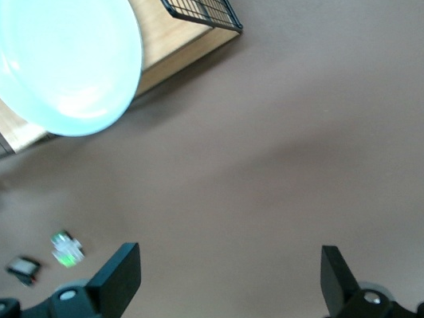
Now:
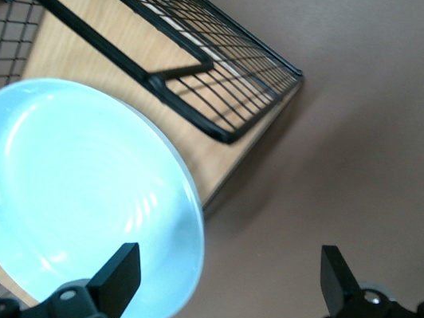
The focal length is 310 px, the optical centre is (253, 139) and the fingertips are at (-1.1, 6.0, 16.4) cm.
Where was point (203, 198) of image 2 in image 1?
[144, 66]
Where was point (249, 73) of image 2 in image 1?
[200, 3]
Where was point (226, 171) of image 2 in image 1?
[164, 55]
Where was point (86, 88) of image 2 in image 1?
out of view
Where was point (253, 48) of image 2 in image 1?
out of view
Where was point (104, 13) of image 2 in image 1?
out of view
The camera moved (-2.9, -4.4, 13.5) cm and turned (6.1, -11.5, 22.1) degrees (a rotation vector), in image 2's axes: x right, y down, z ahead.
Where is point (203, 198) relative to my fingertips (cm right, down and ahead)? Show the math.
In image 1: (144, 66)
Lens distortion: small
Without the rotation = (144, 66) rotated by (-6.1, 11.5, -22.1) degrees = (198, 134)
Disparity in y = 134 - 198 = -64 px
Pixels from centre = 134 - 139 = -5 px
Depth = (focal length * move down - pixels from centre * move ahead) / disparity = (310 * (-4.4) - (-5) * 13.5) / (-64) = (-1364 - (-67.5)) / (-64) = -1296.5 / (-64) = 20.3 cm
Right of the camera = (x - centre x) * depth / focal length = (203 - 253) * 20.3 / 310 = -3.3 cm
Down from the camera = (y - centre y) * depth / focal length = (198 - 139) * 20.3 / 310 = 3.9 cm
Offset = (right, down, depth) - fingertips = (-3.3, 3.9, 20.3) - (-1.1, 6.0, 16.4) = (-2.2, -2.1, 3.9) cm
Would closing now pinch that exact spot? no
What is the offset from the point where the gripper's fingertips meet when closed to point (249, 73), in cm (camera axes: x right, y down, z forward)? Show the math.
In image 1: (200, 3)
Lens distortion: small, but the point shifts too little to triangulate reliably
Estimated depth: about 18.1 cm
Right of the camera = (x - centre x) * depth / focal length = (249 - 253) * 18.1 / 310 = -0.2 cm
Down from the camera = (y - centre y) * depth / focal length = (73 - 139) * 18.1 / 310 = -3.9 cm
Offset = (right, down, depth) - fingertips = (-0.2, -3.9, 18.1) - (-1.1, 6.0, 16.4) = (0.9, -9.9, 1.7) cm
Would closing now pinch that exact spot? no
